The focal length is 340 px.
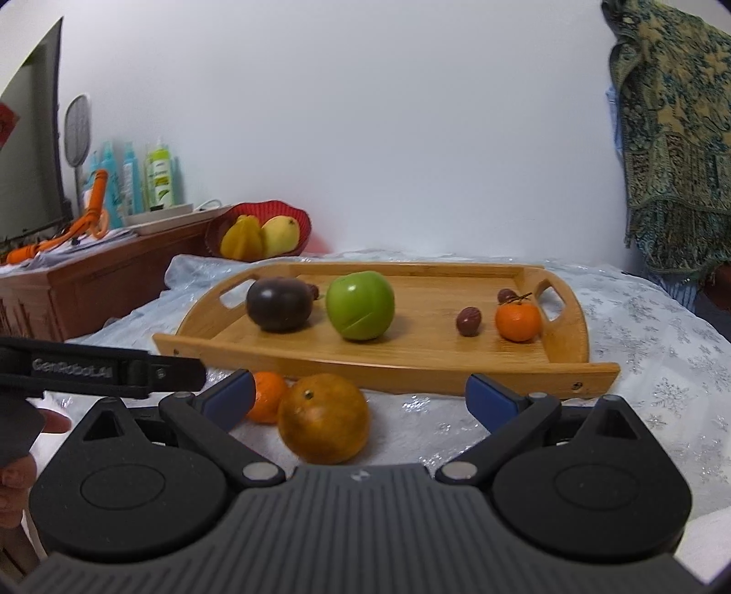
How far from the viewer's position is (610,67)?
0.481 metres

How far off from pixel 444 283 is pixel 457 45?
55.8 centimetres

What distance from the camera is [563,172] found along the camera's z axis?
0.614 m

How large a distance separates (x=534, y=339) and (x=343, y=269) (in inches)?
11.29

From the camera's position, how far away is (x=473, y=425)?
0.627 ft

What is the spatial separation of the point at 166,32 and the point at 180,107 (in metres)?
0.304

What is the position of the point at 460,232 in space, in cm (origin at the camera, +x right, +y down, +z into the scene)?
(21.4, -13.2, 71.9)

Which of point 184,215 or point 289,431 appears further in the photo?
point 184,215

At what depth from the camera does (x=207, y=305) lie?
334mm

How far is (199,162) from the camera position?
0.813 m

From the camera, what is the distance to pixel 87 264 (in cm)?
39.0

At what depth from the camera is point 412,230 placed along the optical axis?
0.746 meters

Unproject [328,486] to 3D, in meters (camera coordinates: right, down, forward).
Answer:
(-0.006, 0.034, 0.053)

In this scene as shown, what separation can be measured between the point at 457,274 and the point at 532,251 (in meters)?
0.363

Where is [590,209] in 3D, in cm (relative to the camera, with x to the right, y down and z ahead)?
(50.7, -18.6, 62.0)

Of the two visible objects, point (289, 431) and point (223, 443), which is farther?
point (289, 431)

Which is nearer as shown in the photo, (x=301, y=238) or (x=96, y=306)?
(x=96, y=306)

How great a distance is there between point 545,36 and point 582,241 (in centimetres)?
48.1

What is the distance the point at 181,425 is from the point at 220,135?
896 millimetres

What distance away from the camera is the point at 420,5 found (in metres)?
0.556

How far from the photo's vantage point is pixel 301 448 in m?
0.163

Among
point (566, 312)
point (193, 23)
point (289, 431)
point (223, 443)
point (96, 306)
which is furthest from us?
point (193, 23)

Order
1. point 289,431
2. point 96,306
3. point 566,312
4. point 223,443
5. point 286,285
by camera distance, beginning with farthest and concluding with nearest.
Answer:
1. point 96,306
2. point 286,285
3. point 566,312
4. point 289,431
5. point 223,443
